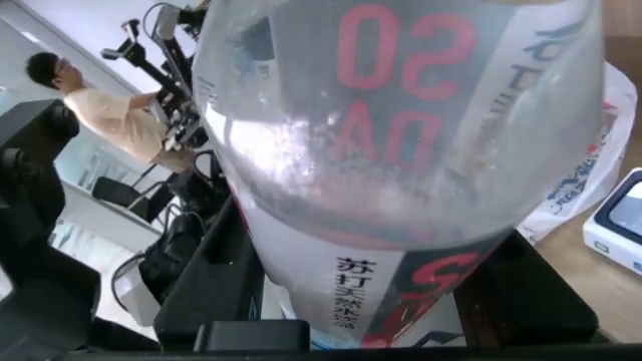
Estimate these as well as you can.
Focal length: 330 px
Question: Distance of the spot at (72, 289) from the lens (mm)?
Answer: 242 mm

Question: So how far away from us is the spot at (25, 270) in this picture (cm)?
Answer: 21.2 cm

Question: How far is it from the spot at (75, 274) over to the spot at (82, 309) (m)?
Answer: 0.027 m

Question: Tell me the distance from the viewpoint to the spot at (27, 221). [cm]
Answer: 18.2 cm

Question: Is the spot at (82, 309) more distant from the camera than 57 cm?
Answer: no

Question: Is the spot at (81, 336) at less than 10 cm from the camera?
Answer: no

